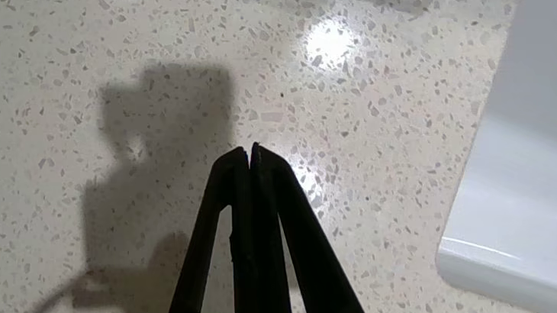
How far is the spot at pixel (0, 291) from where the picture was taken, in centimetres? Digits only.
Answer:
25.6
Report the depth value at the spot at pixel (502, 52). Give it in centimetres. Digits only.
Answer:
29.0
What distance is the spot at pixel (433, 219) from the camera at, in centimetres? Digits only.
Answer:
28.1
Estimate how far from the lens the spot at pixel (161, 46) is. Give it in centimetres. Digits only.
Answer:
26.7
